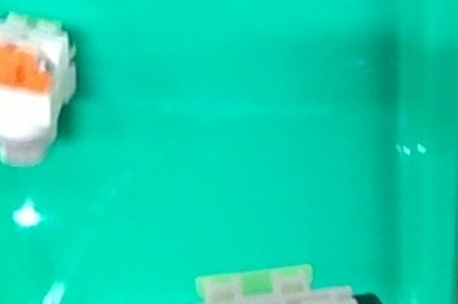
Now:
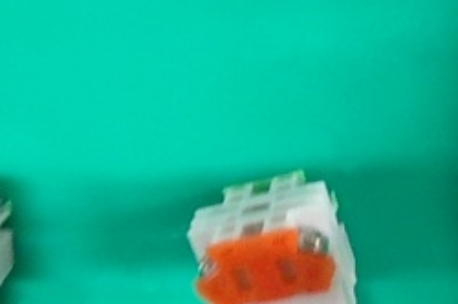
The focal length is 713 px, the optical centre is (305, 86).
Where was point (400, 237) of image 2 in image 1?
[332, 83]
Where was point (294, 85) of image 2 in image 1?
out of view
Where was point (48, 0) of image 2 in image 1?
out of view
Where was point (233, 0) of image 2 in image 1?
out of view
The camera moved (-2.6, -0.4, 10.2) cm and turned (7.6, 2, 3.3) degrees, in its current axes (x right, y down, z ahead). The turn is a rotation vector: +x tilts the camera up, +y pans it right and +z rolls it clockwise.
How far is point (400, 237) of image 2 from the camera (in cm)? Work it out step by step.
Match in image 1: (332, 83)
Lens distortion: small
Without the rotation = (332, 83) rotated by (-7.6, -2, -3.3) degrees = (310, 177)
Disparity in x = 310 - 400 = -90 px
Pixels from centre = 310 - 305 = 5 px
Depth = (focal length × move right - pixels from centre × move ahead) / disparity = (713 × (-2.6) - 5 × 10.2) / (-90) = (-1853.8 - 51) / (-90) = -1904.8 / (-90) = 21.2 cm
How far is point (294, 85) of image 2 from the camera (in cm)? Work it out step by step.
Match in image 1: out of view, so can't triangulate
Estimated depth ≈ 19.0 cm
